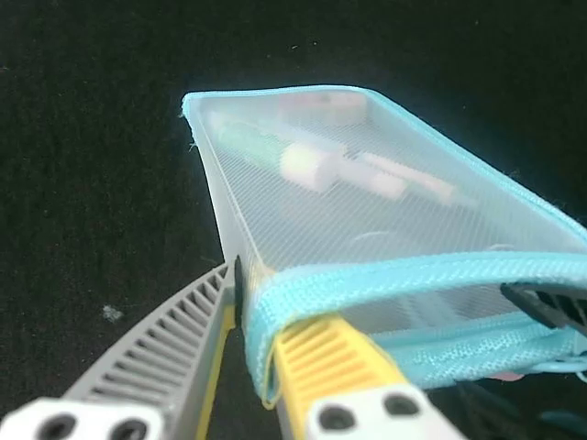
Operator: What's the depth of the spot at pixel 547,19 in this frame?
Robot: Roughly 328 millimetres.
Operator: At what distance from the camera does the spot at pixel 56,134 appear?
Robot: 306 millimetres from the camera.
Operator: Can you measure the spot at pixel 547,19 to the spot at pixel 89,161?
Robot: Approximately 367 millimetres.
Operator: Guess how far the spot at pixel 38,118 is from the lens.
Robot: The spot at pixel 38,118 sits about 309 millimetres away.
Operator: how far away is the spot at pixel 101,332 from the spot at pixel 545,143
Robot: It comes to 333 millimetres.
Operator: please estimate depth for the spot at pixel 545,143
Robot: Close to 303 millimetres.
